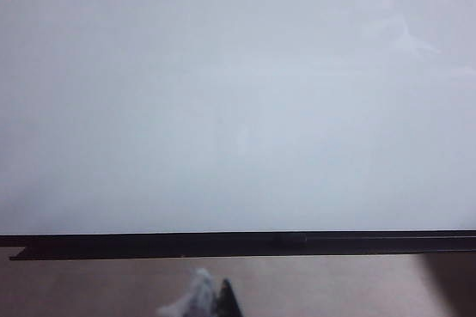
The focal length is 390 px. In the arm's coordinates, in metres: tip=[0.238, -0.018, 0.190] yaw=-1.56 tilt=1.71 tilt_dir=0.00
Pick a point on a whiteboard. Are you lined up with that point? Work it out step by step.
Whiteboard: pixel (228, 86)
Spot straight below the gripper: below the picture
Gap right in the picture ≈ -0.016 m
Gap up in the picture ≈ 0.310 m
Picture right, in the arm's axes = (cos(yaw), sin(yaw)) = (cos(-1.56), sin(-1.56)) = (0.011, -1.000)
Picture up, in the arm's axes = (-sin(yaw), cos(yaw)) = (1.000, 0.011)
Move = gap right * picture right + gap up * picture up = -0.016 * (0.011, -1.000) + 0.310 * (1.000, 0.011) = (0.310, 0.019) m
Goal = tip + move = (0.238, -0.018) + (0.310, 0.019) = (0.548, 0.001) m
Distance to move = sqrt(0.310^2 + 0.019^2) = 0.311 m
Lined up (within 0.02 m)? 0.311 >= 0.02, so no
